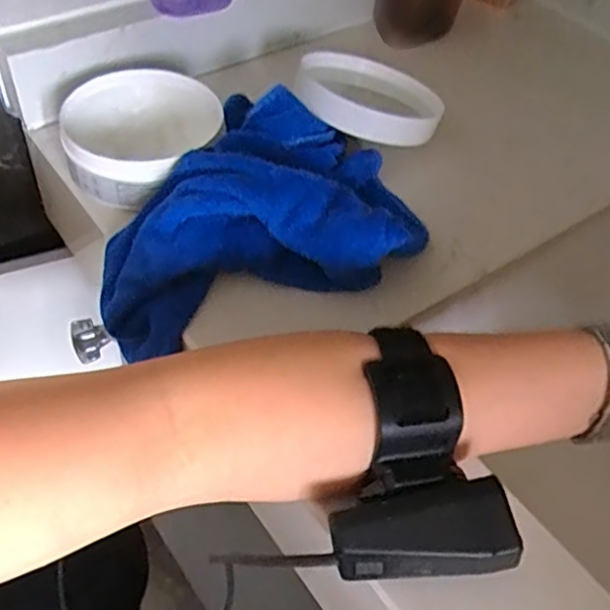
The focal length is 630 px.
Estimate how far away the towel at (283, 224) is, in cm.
36.7
